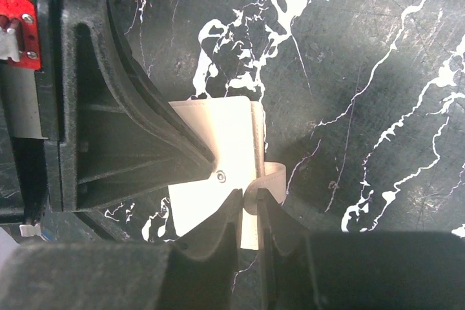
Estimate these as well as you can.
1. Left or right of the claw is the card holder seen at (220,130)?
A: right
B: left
B
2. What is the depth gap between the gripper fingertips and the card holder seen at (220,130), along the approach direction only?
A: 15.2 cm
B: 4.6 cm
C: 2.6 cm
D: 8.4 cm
B
